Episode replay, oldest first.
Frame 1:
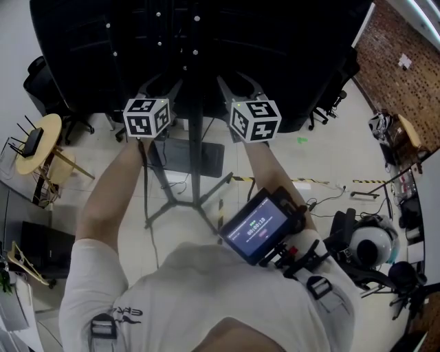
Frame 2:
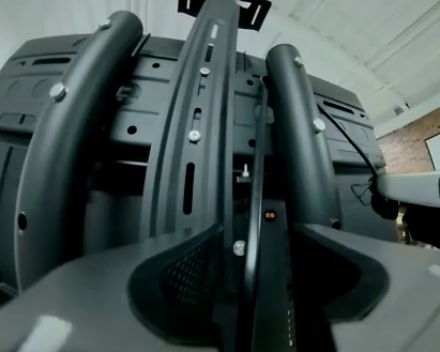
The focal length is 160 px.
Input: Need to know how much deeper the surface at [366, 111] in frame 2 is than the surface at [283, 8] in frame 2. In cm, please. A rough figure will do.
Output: 116
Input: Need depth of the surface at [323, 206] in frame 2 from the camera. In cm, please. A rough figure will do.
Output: 11
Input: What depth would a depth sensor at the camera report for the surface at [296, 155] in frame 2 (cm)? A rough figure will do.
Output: 12
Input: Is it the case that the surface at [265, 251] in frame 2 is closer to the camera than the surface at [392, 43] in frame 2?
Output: Yep
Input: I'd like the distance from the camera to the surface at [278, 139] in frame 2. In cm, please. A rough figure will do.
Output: 14
